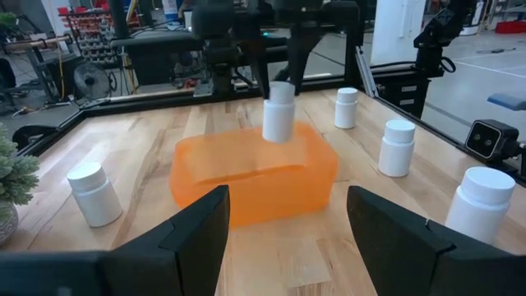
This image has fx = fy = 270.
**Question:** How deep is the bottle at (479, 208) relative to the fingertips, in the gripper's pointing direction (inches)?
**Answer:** Something like 4.7 in.

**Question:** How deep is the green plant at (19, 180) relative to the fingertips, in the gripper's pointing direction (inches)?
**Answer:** Something like 7.0 in.

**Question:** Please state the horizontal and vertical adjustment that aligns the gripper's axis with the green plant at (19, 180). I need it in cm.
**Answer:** It's 29.8 cm to the left and 8.2 cm down in the gripper's frame.

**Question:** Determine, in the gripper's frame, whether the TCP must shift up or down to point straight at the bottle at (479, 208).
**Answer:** For pointing at the bottle at (479, 208), the required vertical shift in the gripper's own frame is down.

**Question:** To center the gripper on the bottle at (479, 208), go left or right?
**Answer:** The answer is right.

